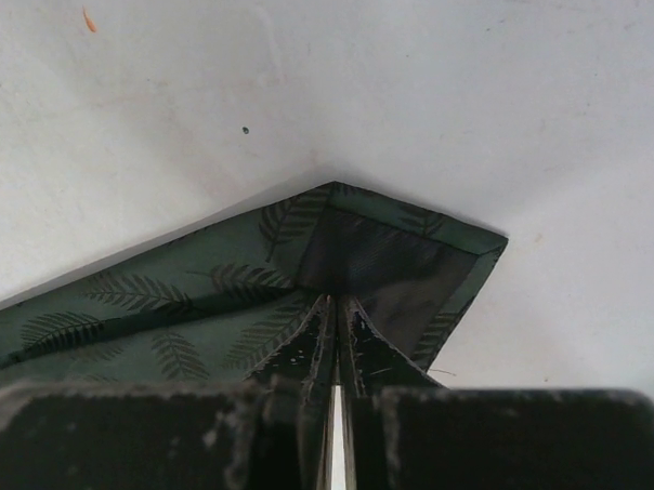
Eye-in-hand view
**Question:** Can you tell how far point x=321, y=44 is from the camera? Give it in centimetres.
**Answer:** 11.4

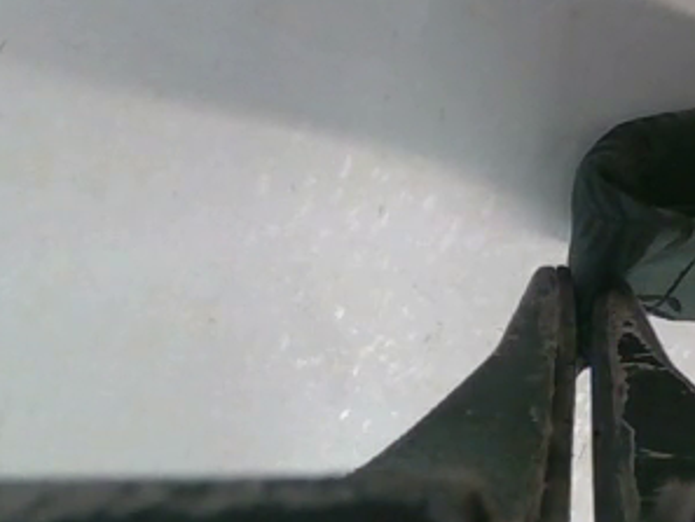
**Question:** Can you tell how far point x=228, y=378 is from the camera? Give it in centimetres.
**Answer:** 17.6

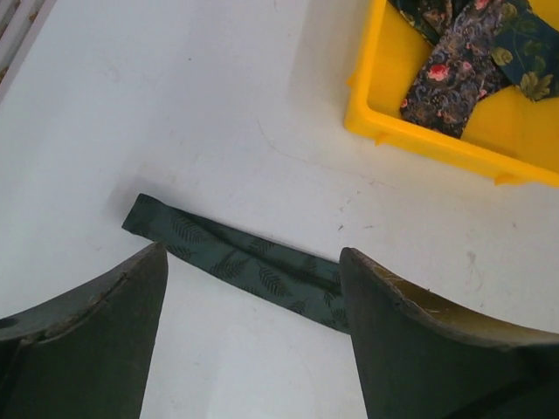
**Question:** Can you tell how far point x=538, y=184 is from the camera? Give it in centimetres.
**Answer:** 46.1

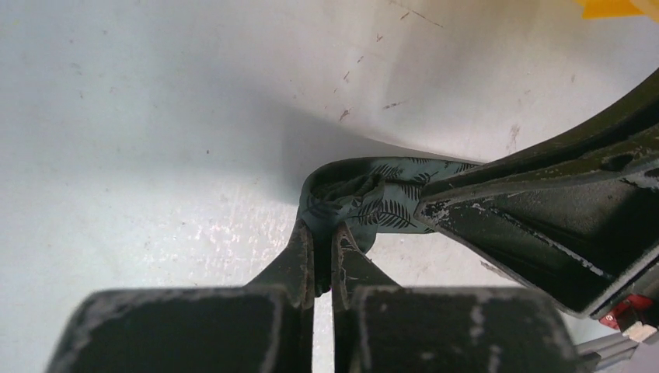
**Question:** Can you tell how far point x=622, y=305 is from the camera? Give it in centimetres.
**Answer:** 12.9

